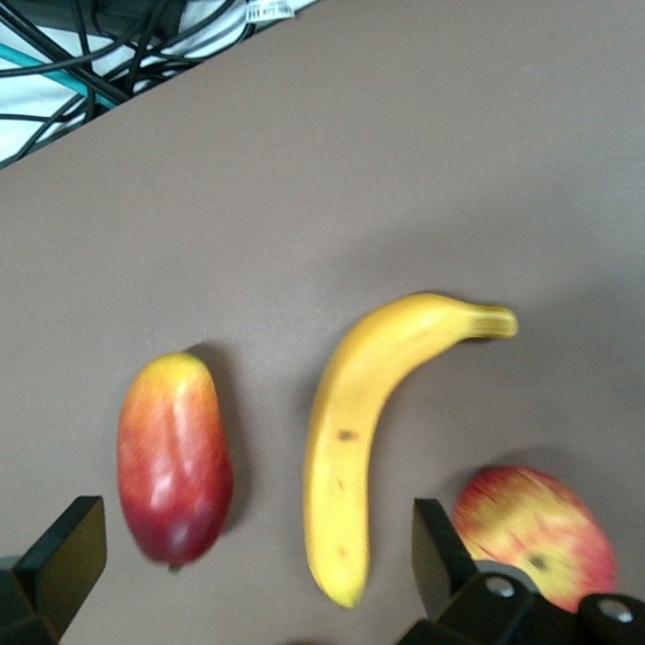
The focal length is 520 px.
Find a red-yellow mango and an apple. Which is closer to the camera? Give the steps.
Red-yellow mango: pixel (175, 458), depth ~ 28.0 cm
Apple: pixel (535, 539), depth ~ 23.7 cm
Comparison: 23.7 < 28.0
Closer: apple
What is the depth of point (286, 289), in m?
0.319
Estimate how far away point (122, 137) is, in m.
0.335
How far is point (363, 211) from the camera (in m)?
0.309
